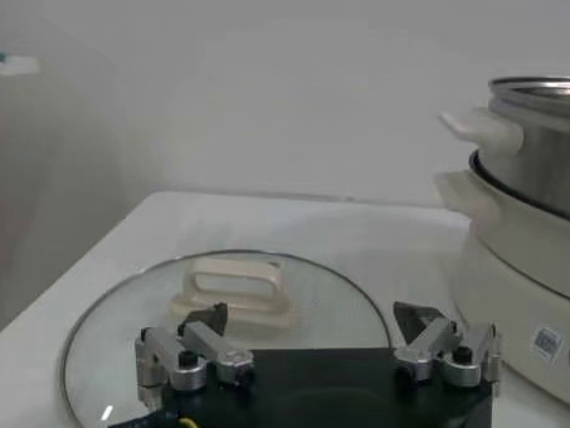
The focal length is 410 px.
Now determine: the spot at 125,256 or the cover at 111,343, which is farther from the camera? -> The spot at 125,256
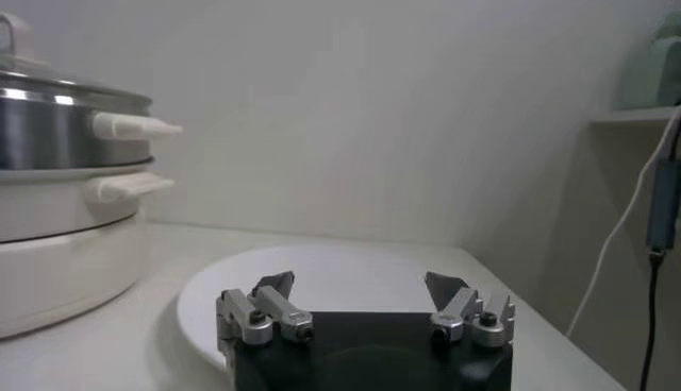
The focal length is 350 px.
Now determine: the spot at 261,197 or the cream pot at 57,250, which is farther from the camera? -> The spot at 261,197
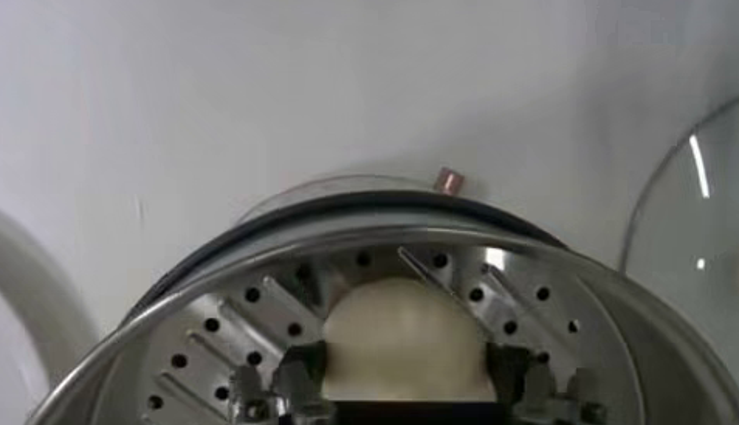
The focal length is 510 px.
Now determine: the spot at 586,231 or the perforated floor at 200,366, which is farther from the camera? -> The spot at 586,231
